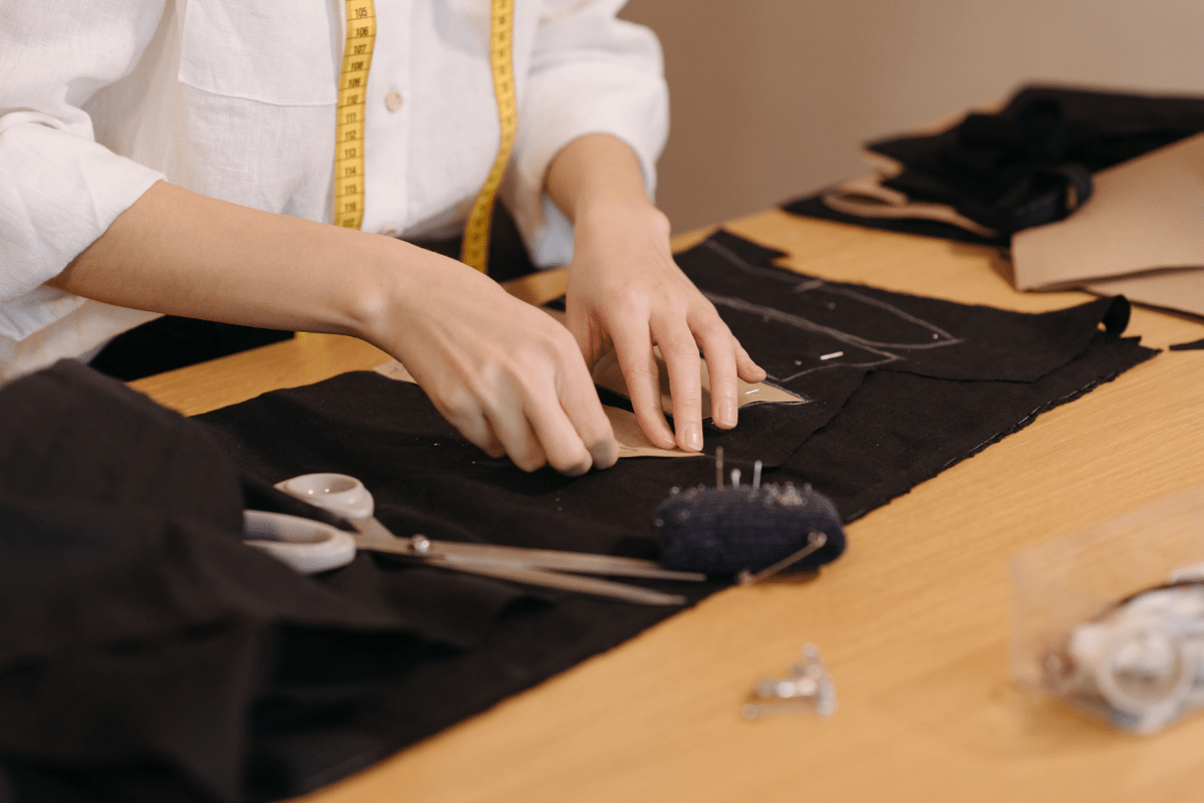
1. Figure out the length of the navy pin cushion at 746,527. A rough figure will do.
Roughly 9cm at its longest.
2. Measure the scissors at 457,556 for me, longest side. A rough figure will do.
Approximately 22cm.
